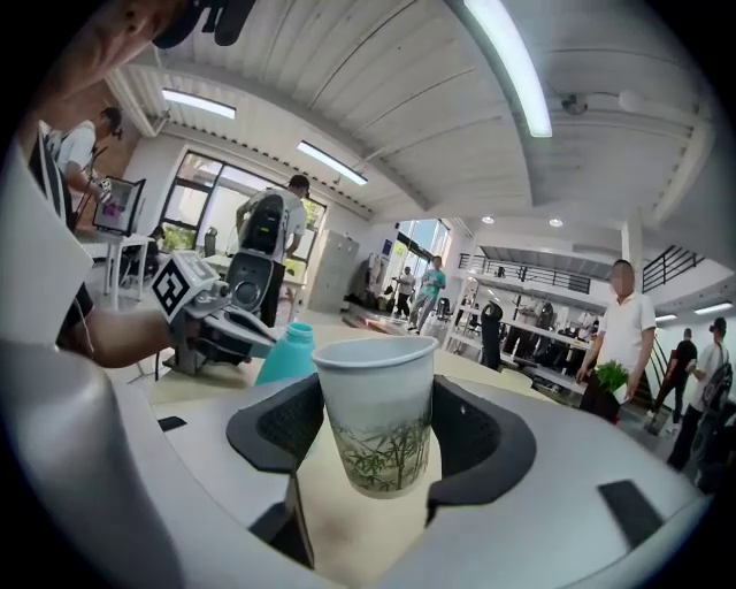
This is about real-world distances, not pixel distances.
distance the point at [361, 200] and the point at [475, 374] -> About 4.44 m, straight-line.
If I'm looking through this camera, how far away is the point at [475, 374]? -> Its depth is about 0.55 m.
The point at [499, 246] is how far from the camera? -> 1.82 m from the camera.
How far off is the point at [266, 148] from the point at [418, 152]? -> About 2.87 m.
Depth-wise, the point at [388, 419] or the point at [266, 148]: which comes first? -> That would be the point at [388, 419].
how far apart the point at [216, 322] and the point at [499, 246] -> Approximately 2.45 m.
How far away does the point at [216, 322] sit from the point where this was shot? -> Close to 0.16 m.
